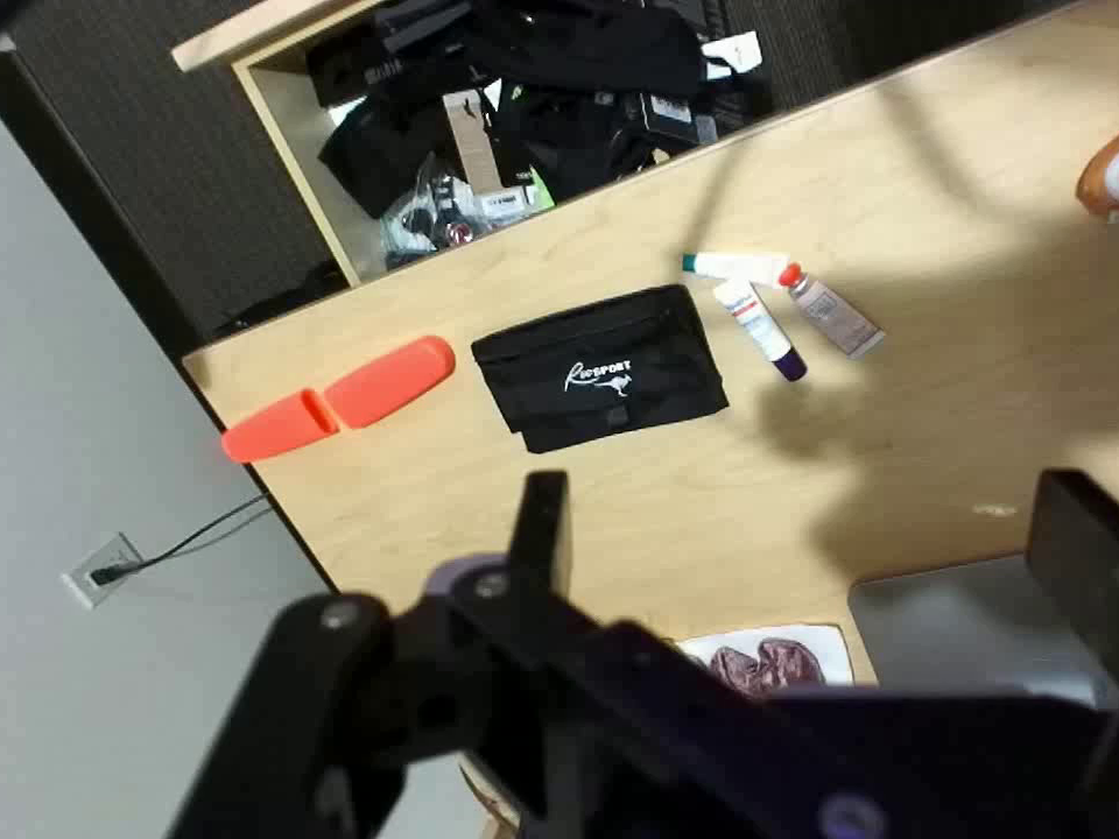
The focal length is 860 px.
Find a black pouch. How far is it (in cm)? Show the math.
Location: (602, 371)
Endpoints: (494, 398), (707, 344)
Size in the image = √((707 − 494)² + (398 − 344)²) = 220 px
Actual size ≈ 16.6 cm
Distance = focal length × actual size / size in the image = 860 × 16.6 / 220 = 64.9 cm
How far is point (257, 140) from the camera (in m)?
1.449
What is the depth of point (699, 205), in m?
0.561
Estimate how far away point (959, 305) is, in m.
0.557
